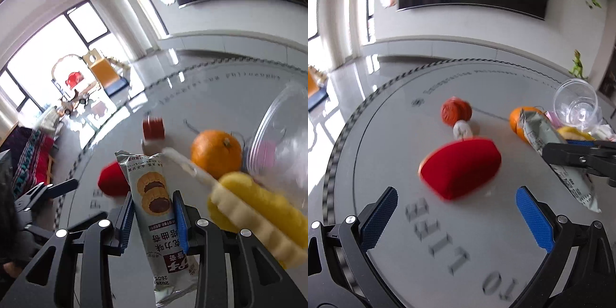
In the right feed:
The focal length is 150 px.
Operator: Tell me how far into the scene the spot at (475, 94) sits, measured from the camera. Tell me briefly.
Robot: Close to 10.9 inches.
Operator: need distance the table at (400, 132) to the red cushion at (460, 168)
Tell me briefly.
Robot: roughly 4.5 inches
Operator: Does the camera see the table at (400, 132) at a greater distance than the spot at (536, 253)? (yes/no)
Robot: Yes
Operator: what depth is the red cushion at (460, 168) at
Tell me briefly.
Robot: Approximately 5.2 inches.
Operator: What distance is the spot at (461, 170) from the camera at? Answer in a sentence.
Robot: I'd say 5.3 inches.
